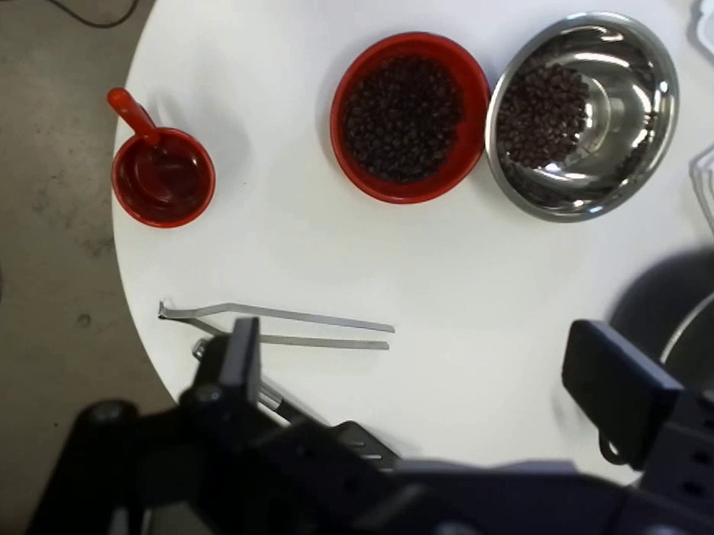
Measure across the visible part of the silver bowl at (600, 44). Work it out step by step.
Real size ≈ 19.7 cm
Edges: (505, 194), (658, 40)
Size in pixels = √((658 − 505)² + (194 − 40)²) = 217 px
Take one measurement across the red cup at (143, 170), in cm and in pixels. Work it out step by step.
Real size ≈ 8.7 cm
Edges: (120, 204), (172, 129)
Size in pixels = √((172 − 120)² + (204 − 129)²) = 91 px
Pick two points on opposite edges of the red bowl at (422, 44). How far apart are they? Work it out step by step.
Real size ≈ 15.7 cm
Edges: (398, 203), (419, 32)
Size in pixels = √((419 − 398)² + (203 − 32)²) = 172 px
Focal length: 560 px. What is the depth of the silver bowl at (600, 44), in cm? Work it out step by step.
Depth = focal length × real size / size in pixels = 560 × 19.7 / 217 = 50.8 cm
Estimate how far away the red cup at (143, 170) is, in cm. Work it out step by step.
Depth = focal length × real size / size in pixels = 560 × 8.7 / 91 = 53.5 cm
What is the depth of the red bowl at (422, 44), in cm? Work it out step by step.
Depth = focal length × real size / size in pixels = 560 × 15.7 / 172 = 51.1 cm
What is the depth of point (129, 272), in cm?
61.0
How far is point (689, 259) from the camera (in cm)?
68.1
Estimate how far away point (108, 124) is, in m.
1.257
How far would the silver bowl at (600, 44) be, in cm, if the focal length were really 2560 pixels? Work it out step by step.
Depth = focal length × real size / size in pixels = 2560 × 19.7 / 217 = 232.4 cm
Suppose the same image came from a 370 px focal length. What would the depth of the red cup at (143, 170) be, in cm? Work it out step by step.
Depth = focal length × real size / size in pixels = 370 × 8.7 / 91 = 35.4 cm
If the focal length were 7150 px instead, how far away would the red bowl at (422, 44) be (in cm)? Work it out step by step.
Depth = focal length × real size / size in pixels = 7150 × 15.7 / 172 = 652.6 cm
